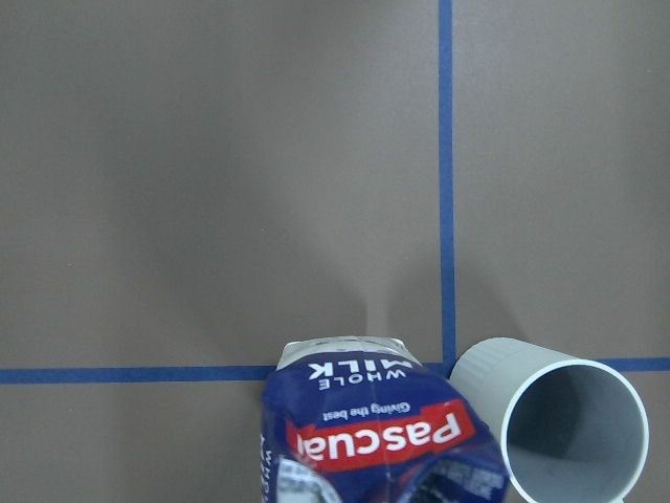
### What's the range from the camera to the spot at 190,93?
13.1 inches

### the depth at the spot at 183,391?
13.0 inches

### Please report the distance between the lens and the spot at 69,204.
12.7 inches

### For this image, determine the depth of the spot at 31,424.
12.6 inches

